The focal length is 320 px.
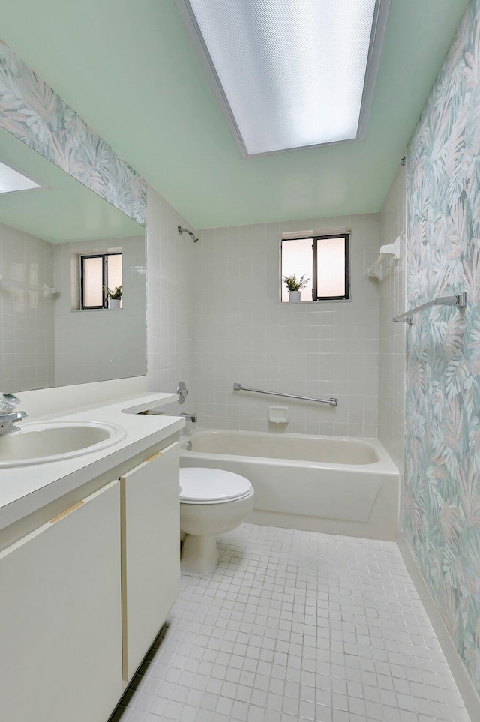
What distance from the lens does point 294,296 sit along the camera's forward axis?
2727 mm

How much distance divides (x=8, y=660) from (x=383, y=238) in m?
2.75

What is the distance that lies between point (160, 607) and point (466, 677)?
0.95 m

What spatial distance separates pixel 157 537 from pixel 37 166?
4.86 feet

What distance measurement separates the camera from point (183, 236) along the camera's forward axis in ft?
8.78

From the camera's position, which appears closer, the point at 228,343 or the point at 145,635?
the point at 145,635

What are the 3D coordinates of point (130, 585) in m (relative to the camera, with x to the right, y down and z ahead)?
(-0.30, 0.62, 0.88)

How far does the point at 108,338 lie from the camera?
1716mm

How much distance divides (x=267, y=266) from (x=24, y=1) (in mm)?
2016

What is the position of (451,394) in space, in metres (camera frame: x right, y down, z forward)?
(0.72, 0.11, 1.09)

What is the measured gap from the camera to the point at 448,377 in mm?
1117

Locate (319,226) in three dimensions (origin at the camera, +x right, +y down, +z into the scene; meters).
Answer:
(0.66, -1.12, 2.67)

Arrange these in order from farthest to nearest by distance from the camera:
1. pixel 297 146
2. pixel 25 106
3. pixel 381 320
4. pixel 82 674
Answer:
pixel 381 320
pixel 297 146
pixel 25 106
pixel 82 674

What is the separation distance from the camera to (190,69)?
4.08 feet

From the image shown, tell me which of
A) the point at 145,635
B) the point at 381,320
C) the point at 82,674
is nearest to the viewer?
the point at 82,674

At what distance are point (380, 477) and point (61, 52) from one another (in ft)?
7.93

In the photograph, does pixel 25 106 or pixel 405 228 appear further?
pixel 405 228

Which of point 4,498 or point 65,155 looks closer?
point 4,498

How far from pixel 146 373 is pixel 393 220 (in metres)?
1.86

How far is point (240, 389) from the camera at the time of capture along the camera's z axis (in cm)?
284

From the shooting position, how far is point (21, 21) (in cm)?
105

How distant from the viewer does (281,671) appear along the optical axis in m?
1.07

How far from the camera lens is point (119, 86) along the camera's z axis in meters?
1.31
